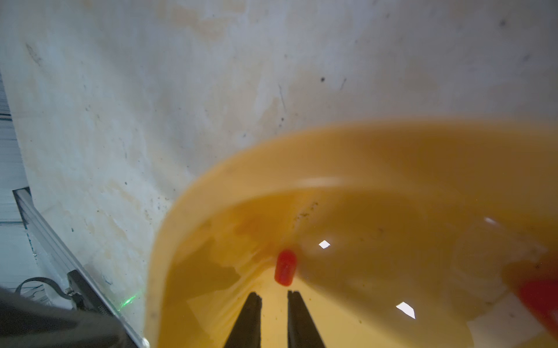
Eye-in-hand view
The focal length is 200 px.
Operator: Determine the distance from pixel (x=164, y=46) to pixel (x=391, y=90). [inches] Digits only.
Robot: 4.7
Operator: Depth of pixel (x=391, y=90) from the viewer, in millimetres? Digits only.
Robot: 67
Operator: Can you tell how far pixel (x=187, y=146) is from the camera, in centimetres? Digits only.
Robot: 12.3
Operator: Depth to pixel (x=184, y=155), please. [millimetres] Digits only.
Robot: 126
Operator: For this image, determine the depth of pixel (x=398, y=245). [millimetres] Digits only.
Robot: 79
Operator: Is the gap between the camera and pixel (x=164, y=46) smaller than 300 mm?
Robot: yes
